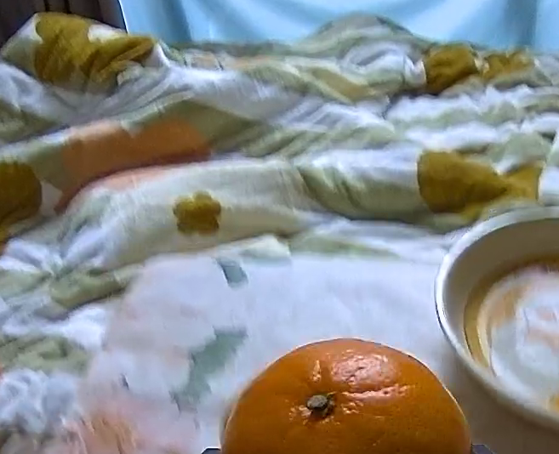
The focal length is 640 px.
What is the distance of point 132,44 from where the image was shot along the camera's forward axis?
1106 millimetres

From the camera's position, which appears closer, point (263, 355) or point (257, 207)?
point (263, 355)

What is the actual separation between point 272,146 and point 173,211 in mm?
221

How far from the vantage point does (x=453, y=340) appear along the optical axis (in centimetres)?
34.6

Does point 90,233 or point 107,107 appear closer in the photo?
point 90,233

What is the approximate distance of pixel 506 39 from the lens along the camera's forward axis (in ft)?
4.96

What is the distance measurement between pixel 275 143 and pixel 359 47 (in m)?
0.40

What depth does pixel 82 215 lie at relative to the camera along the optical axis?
0.90 m

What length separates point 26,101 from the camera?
1107 millimetres

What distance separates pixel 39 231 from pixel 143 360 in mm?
615

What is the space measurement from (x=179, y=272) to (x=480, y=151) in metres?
0.62

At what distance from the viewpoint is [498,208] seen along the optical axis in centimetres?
74.0

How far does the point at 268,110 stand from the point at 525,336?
28.18 inches

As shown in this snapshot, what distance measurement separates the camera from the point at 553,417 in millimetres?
292

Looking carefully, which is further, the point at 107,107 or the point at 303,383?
the point at 107,107

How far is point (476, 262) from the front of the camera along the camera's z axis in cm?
41.9

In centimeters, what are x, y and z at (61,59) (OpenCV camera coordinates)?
(-41.1, -32.3, 112.1)

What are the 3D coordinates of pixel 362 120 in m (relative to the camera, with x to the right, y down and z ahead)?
(0.127, -0.170, 0.988)

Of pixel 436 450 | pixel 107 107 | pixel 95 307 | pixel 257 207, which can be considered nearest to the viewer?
pixel 436 450

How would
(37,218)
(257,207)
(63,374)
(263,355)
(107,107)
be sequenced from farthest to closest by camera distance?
1. (107,107)
2. (37,218)
3. (257,207)
4. (63,374)
5. (263,355)

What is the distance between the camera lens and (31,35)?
1.14 m

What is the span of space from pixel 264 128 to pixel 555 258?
65.1cm

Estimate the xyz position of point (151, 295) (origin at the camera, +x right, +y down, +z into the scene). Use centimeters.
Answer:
(-9.7, 5.0, 47.2)
